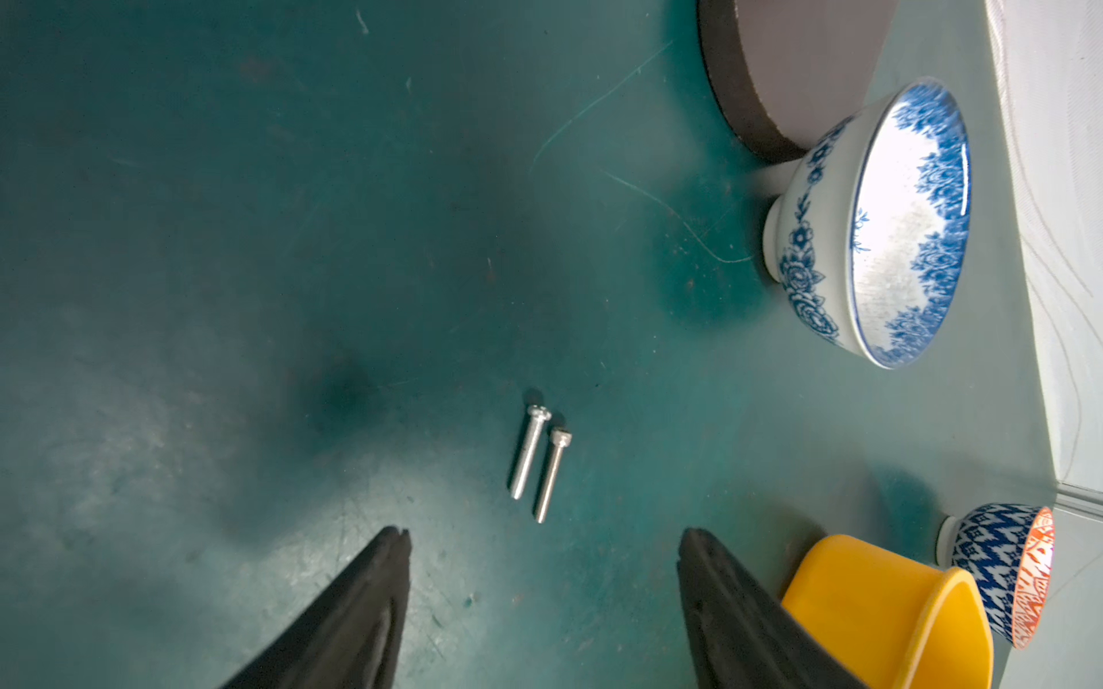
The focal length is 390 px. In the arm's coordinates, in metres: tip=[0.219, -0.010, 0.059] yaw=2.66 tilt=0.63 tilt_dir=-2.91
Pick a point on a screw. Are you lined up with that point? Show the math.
Screw: at (537, 412)
Spot straight below the gripper: (480, 475)
Error right in the image ~ 0.022 m
Error up in the image ~ 0.019 m
Image right, in the arm's axes = (cos(yaw), sin(yaw)) = (cos(2.66), sin(2.66)) = (-0.886, 0.463)
Image up, in the arm's axes = (-sin(yaw), cos(yaw)) = (-0.463, -0.886)
Move = error right * image right + error up * image up = 0.022 * (-0.886, 0.463) + 0.019 * (-0.463, -0.886) = (-0.028, -0.007) m
Goal = tip + move = (0.219, -0.010) + (-0.028, -0.007) = (0.191, -0.017) m
Length of the move = sqrt((-0.028)**2 + (-0.007)**2) = 0.029 m
Lined up (within 0.02 m)? 0.029 >= 0.02, so no
